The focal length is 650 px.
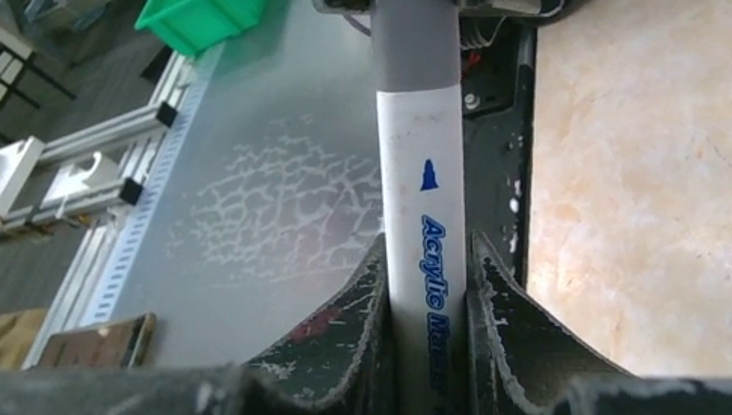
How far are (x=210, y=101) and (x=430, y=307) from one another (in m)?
0.80

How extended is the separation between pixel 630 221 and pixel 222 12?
0.65 metres

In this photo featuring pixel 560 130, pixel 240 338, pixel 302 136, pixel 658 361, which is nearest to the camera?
pixel 658 361

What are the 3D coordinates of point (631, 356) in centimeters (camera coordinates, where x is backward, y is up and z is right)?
(-38.6, -9.1, 16.1)

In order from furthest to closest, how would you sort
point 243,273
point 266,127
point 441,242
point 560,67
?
point 266,127
point 243,273
point 560,67
point 441,242

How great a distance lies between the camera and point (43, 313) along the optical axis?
0.99 metres

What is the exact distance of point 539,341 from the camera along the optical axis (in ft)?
0.28

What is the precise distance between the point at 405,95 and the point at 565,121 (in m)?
0.44

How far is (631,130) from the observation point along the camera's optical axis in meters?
0.47

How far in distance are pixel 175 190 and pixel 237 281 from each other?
0.673 ft

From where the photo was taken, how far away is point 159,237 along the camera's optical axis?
30.15 inches

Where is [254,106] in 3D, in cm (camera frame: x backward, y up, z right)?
(-79.7, 12.1, -13.1)

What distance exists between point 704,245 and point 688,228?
16 mm

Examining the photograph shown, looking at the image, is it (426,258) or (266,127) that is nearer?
(426,258)

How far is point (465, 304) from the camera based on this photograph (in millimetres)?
107

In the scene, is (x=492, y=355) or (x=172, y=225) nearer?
(x=492, y=355)

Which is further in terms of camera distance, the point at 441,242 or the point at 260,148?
the point at 260,148

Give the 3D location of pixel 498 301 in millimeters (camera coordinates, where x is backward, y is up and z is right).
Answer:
(-101, -14, 21)

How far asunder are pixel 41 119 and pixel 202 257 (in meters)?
3.39

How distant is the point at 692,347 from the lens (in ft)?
1.20

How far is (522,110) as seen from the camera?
21.17 inches

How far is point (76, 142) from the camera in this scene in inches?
38.83

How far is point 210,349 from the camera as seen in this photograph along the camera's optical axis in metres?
0.62
